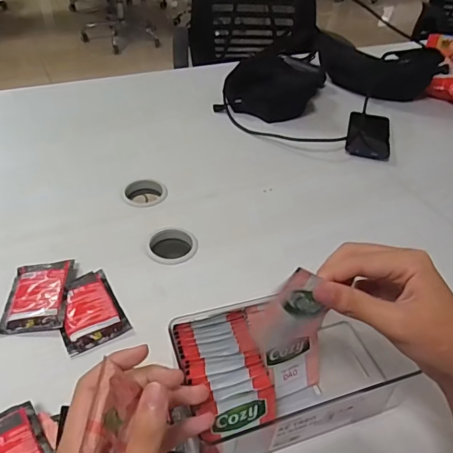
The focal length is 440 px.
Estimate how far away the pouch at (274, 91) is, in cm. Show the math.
Endpoints: (223, 86), (323, 86)
Actual size ≈ 20.8 cm
Size in the image = 323 − 223 = 100 px
Distance = focal length × actual size / size in the image = 440 × 20.8 / 100 = 91.5 cm
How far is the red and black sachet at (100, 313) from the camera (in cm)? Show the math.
Endpoints: (72, 281), (103, 344)
Actual size ≈ 7.8 cm
Size in the image = √((103 − 72)² + (344 − 281)²) = 70 px
Distance = focal length × actual size / size in the image = 440 × 7.8 / 70 = 49.0 cm
